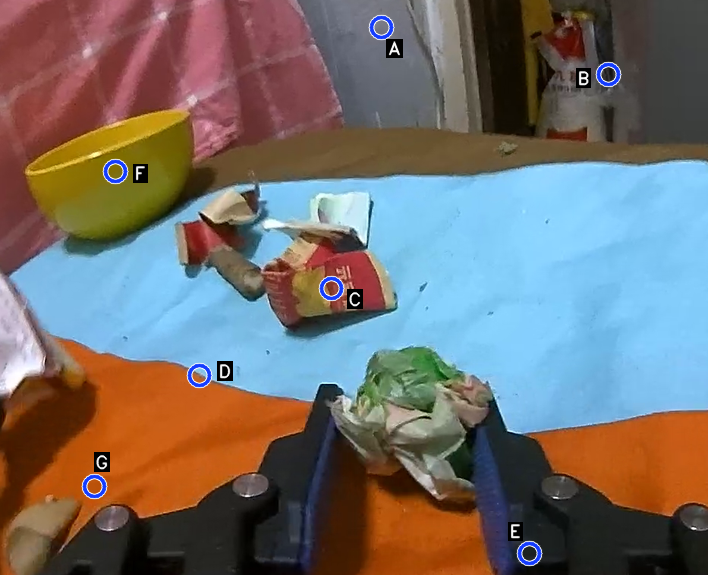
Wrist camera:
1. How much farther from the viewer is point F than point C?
0.09 m
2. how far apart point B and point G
1.63 m
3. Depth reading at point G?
0.12 m
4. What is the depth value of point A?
0.62 m
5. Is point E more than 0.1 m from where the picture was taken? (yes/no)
no
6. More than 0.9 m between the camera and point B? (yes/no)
yes
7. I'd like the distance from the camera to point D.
0.17 m
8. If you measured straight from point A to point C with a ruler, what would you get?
0.59 m
